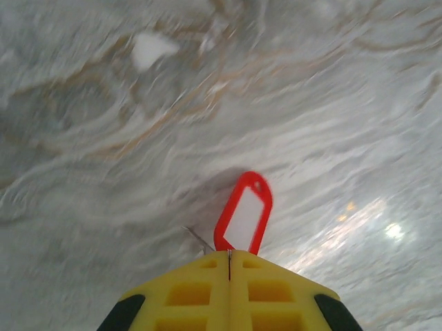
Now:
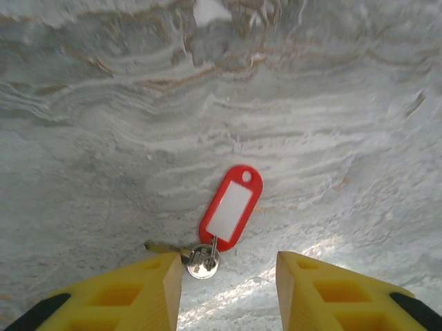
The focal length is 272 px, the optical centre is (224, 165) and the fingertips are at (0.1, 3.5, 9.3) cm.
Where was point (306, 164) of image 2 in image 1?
[299, 199]
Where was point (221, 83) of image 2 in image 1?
[181, 130]
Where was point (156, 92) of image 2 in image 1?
[110, 160]
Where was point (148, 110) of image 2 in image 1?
[106, 182]
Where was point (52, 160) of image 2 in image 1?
[18, 259]
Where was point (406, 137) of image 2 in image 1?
[422, 135]
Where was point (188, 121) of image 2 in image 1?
[152, 183]
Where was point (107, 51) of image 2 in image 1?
[49, 128]
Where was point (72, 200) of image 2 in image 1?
[49, 295]
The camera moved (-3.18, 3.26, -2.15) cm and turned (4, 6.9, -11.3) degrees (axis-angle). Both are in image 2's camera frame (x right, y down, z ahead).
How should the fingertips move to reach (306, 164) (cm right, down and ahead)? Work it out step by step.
In image 1: (299, 199)
Lens distortion: small
With the camera's turn undone = (299, 199) rotated by (-4, -6.9, 11.3) degrees = (256, 228)
Parallax in y = 228 - 164 = 64 px
Pixels from centre = 228 - 165 = 63 px
Depth = (focal length × move down - pixels from centre × move ahead) / parallax = (272 × 3.26 - 63 × (-2.15)) / 64 = (886.72 - (-135.45)) / 64 = 1022.17 / 64 = 16.0 cm
Right of the camera = (x - centre x) × depth / focal length = (306 - 224) × 16.0 / 272 = 4.8 cm
Down from the camera = (y - centre y) × depth / focal length = (164 - 165) × 16.0 / 272 = -0.1 cm
From the fingertips = (right, down, depth) - fingertips = (4.8, -0.1, 16.0) - (0.1, 3.5, 9.3) = (4.7, -3.6, 6.7) cm
Would the fingertips close on that exact spot? no
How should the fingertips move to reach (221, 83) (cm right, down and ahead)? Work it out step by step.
In image 1: (181, 130)
Lens distortion: small
With the camera's turn undone = (181, 130) rotated by (-4, -6.9, 11.3) degrees = (153, 137)
Parallax in x = 153 - 221 = -68 px
Pixels from centre = 153 - 224 = -71 px
Depth = (focal length × move right - pixels from centre × move ahead) / parallax = (272 × (-3.18) - (-71) × (-2.15)) / (-68) = (-864.96 - 152.65) / (-68) = -1017.61 / (-68) = 15.0 cm
Right of the camera = (x - centre x) × depth / focal length = (221 - 224) × 15.0 / 272 = -0.2 cm
Down from the camera = (y - centre y) × depth / focal length = (83 - 165) × 15.0 / 272 = -4.5 cm
From the fingertips = (right, down, depth) - fingertips = (-0.2, -4.5, 15.0) - (0.1, 3.5, 9.3) = (-0.3, -8.0, 5.7) cm
Would the fingertips close on that exact spot? no
